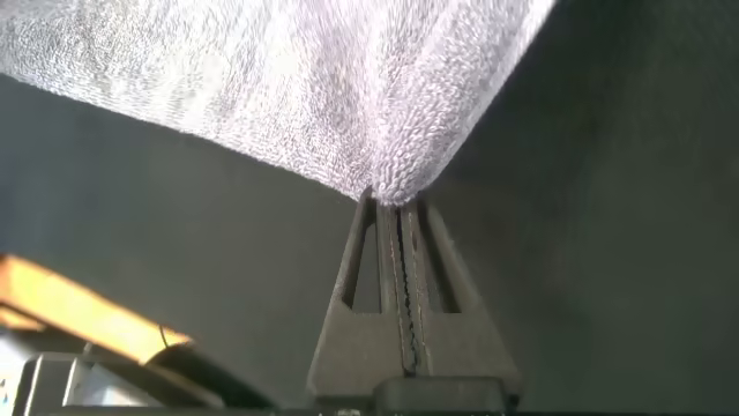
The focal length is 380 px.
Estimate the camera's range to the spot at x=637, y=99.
It's roughly 167 mm from the lens.

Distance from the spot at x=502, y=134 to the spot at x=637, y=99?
approx 59 mm

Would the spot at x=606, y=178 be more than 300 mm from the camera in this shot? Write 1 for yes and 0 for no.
0

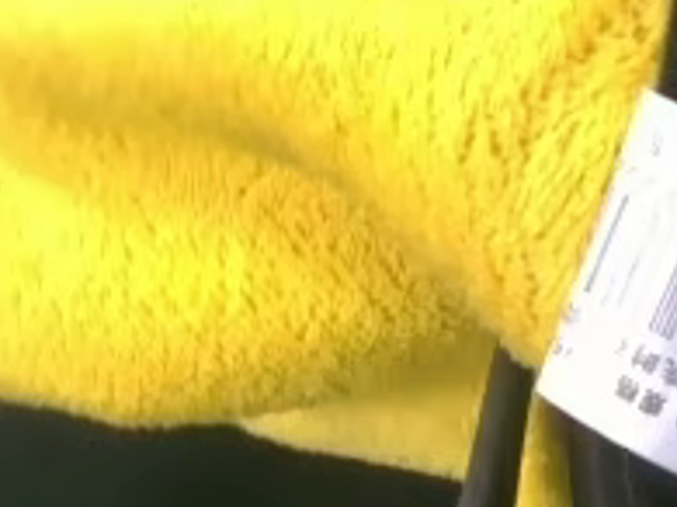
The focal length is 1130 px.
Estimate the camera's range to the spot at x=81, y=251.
It's roughly 161 mm from the lens.

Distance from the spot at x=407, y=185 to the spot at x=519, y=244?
approx 17 mm

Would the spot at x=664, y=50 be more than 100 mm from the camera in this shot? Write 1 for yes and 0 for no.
0

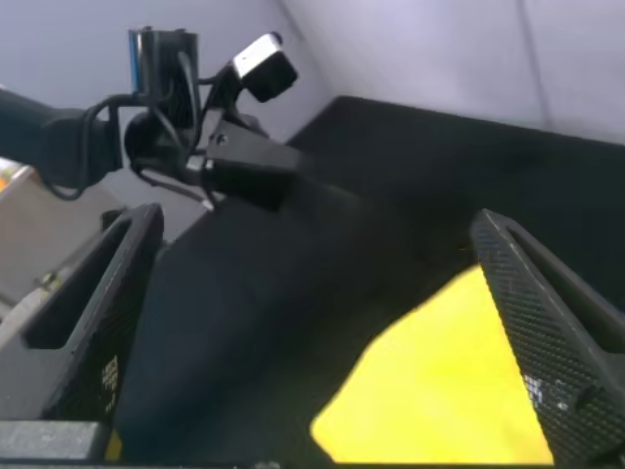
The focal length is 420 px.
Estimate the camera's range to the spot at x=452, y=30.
It's roughly 452 mm from the lens.

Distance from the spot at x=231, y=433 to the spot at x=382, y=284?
approx 202 mm

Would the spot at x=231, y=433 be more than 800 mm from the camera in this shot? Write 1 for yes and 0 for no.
0

